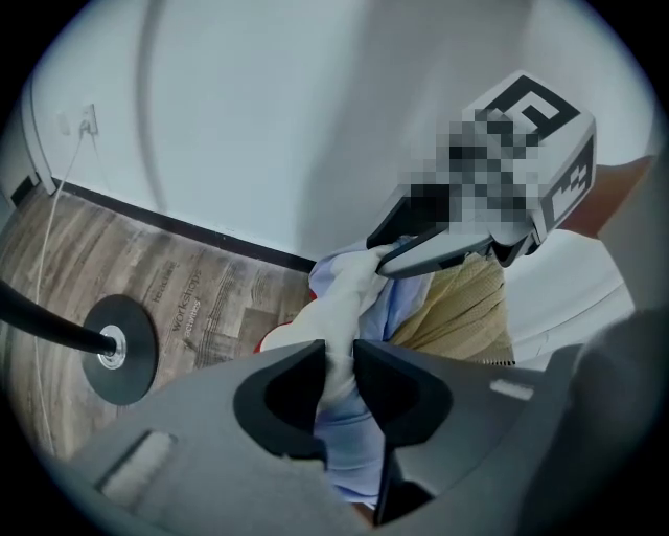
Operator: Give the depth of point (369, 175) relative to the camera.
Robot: 27.9 centimeters
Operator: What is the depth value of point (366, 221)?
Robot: 36.6 centimeters
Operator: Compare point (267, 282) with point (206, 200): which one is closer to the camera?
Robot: point (206, 200)
